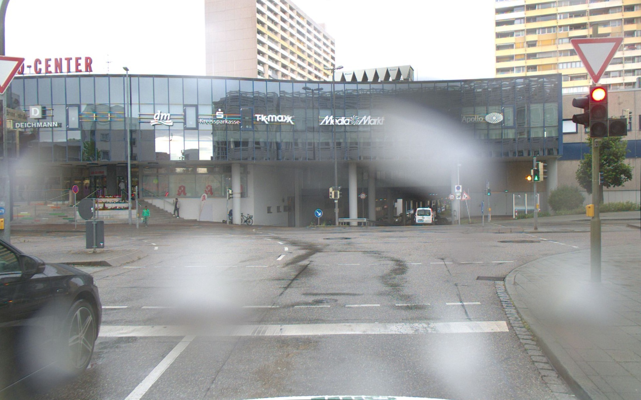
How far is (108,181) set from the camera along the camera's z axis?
168 feet

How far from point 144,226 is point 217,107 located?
11.5 metres

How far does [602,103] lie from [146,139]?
143 feet

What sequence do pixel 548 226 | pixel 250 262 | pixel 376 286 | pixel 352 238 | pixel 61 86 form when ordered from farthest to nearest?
pixel 548 226, pixel 352 238, pixel 250 262, pixel 61 86, pixel 376 286

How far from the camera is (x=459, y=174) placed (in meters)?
57.1

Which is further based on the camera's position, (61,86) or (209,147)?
(209,147)

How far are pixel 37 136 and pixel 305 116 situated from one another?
38.8m

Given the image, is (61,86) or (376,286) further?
(61,86)

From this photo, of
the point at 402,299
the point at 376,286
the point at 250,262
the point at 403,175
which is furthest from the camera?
the point at 403,175

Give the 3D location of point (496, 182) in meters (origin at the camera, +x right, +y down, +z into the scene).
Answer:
(17.95, -1.48, 56.77)

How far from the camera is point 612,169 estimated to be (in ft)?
156

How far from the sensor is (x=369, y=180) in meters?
60.3

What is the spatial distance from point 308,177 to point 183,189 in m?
17.0

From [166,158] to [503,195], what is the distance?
34.2 metres

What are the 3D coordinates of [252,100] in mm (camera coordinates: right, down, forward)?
(-6495, -8132, 47579)

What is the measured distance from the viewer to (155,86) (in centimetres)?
4566

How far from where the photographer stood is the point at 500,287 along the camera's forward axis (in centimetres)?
841

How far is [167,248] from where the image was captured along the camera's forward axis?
17.9m

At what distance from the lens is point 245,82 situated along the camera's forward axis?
47.5 m

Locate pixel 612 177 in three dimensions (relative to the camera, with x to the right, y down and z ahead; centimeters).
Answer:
(2533, -165, 4768)

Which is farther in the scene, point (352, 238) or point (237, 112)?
point (237, 112)

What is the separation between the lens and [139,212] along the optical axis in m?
47.4

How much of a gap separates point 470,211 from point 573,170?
10818mm
